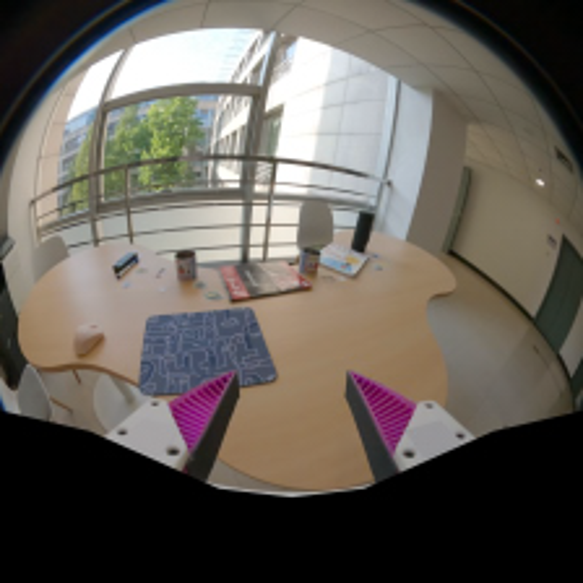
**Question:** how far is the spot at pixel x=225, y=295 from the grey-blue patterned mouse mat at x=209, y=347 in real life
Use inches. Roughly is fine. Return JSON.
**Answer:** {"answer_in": 8}

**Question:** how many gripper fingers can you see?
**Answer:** there are two gripper fingers.

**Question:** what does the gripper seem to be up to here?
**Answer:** reaching over the table, exact task unclear

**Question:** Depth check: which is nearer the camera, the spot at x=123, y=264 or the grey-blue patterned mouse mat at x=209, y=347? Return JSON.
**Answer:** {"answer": "grey-blue patterned mouse mat"}

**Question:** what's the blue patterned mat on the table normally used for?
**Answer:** moving a computer mouse on

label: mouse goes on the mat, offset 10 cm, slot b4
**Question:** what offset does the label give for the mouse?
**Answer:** 10 cm

